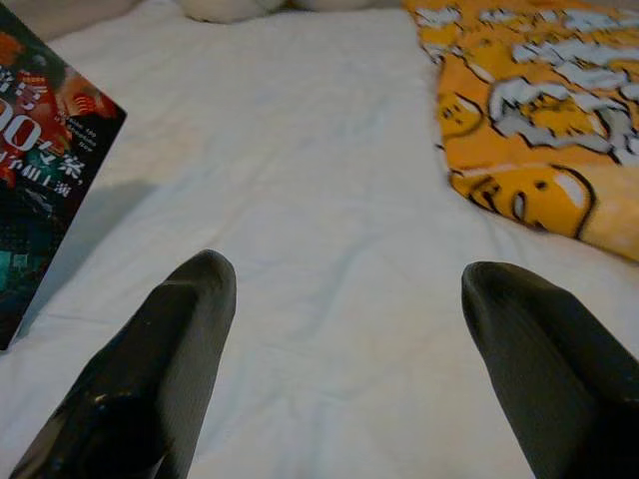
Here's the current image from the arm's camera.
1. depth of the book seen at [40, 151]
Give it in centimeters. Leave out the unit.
27.8
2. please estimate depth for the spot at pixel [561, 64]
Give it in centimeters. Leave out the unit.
64.4
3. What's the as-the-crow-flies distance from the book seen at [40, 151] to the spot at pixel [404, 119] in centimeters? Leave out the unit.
38.9
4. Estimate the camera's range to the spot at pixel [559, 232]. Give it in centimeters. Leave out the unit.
32.1
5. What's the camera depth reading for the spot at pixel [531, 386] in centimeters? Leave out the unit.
7.3
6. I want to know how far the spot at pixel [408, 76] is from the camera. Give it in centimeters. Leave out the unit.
63.5
